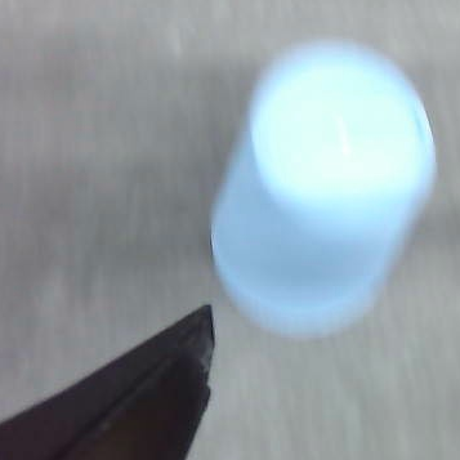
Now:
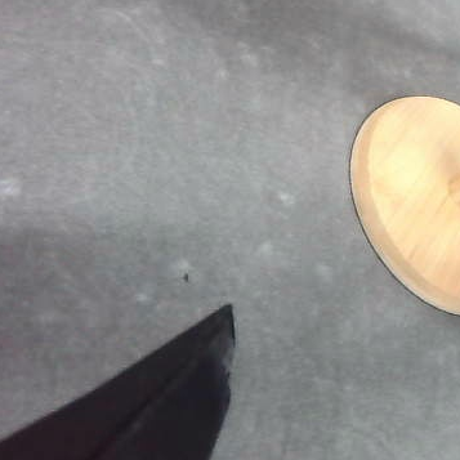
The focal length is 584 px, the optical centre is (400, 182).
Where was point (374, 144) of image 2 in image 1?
out of view
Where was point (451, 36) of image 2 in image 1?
out of view
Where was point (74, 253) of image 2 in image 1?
out of view
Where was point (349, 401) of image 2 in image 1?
out of view
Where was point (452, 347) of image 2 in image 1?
out of view
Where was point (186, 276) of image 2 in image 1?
out of view
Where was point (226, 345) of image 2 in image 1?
on the gripper
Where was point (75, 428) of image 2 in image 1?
on the gripper
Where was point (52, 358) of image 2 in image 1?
out of view
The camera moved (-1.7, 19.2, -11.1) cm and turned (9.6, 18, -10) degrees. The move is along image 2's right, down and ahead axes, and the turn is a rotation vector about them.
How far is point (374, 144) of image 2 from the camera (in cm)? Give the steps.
Same point in image 1: out of view, so can't triangulate
Estimated depth ~ 35.8 cm
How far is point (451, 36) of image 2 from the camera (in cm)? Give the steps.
Same point in image 1: out of view, so can't triangulate
Estimated depth ~ 47.8 cm
